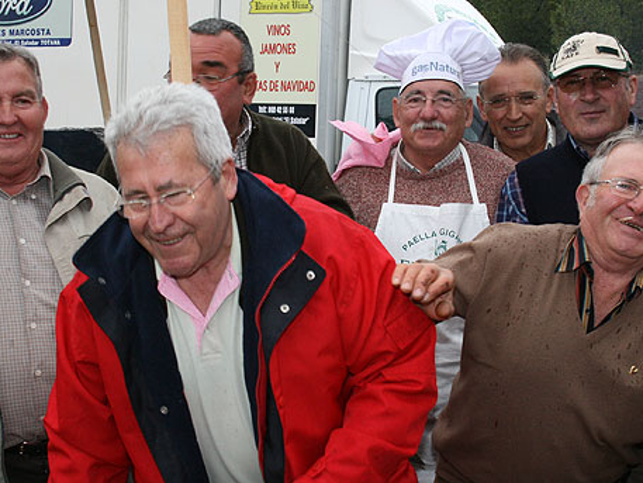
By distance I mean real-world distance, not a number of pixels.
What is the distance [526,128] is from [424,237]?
1220mm

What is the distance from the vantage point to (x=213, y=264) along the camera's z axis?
2.25 meters

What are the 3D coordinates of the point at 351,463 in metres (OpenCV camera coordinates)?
(0.08, 0.57, 2.10)

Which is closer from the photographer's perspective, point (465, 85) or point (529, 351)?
point (529, 351)

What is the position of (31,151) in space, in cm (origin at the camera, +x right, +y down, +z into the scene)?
(-102, -32, 289)

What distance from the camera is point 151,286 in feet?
7.29

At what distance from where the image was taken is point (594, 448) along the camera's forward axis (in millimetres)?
2476

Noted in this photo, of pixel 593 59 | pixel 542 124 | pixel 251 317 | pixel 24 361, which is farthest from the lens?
pixel 542 124

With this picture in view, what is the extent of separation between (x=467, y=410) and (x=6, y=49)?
203 cm

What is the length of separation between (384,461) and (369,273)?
0.50 m

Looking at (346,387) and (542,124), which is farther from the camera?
(542,124)

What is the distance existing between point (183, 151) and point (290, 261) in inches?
15.4

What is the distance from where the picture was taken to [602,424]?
2.43 m

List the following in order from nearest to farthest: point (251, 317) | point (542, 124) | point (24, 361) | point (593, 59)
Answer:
point (251, 317)
point (24, 361)
point (593, 59)
point (542, 124)

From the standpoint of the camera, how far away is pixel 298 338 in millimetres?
2131

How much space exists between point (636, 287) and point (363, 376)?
3.01 ft

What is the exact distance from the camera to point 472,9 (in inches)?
336

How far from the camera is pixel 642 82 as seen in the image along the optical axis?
2923 cm

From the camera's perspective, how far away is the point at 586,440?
8.08 ft

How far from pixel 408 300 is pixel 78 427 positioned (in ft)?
3.20

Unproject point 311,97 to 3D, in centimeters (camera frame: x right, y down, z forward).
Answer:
(-9, -125, 702)

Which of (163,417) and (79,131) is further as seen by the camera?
(79,131)

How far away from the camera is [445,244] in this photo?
3.27m
